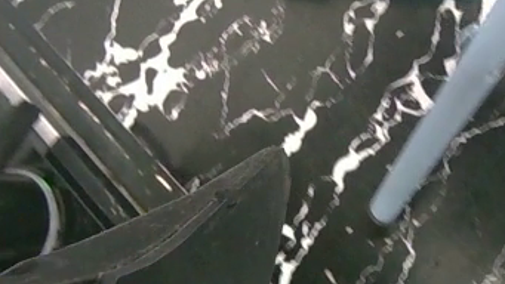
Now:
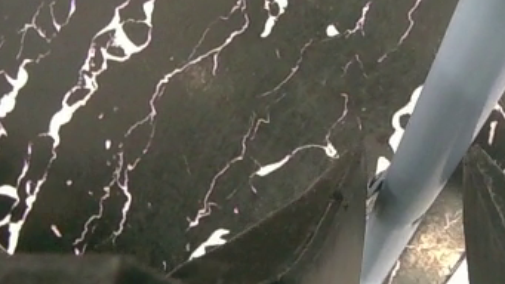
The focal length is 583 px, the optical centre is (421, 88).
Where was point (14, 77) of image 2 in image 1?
[301, 118]
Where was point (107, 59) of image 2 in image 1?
[401, 112]
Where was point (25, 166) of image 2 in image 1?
[304, 207]
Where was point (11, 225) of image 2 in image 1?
[283, 265]
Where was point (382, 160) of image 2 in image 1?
out of view
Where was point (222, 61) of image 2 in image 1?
out of view
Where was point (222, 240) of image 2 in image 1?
out of view
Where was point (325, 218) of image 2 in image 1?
on the gripper
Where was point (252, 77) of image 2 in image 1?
out of view
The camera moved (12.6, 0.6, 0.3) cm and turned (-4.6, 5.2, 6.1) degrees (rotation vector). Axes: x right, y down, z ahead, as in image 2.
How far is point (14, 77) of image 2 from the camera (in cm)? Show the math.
In image 1: (301, 118)
Lens distortion: too large to triangulate
Depth by eye ≈ 31.1 cm
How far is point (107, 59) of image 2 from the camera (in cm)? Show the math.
In image 1: (401, 112)
Lens distortion: small
Corrected for the turn = (401, 112) rotated by (4.6, -5.2, -6.1) degrees = (348, 70)
Parallax in x = 348 − 107 = 241 px
Pixels from centre = 348 − 421 = -73 px
Depth = (focal length × move right − pixels from centre × move ahead) ÷ parallax = (583 × 12.6 − (-73) × 0.3) ÷ 241 = (7345.8 − (-21.9)) ÷ 241 = 7367.7 ÷ 241 = 30.6 cm
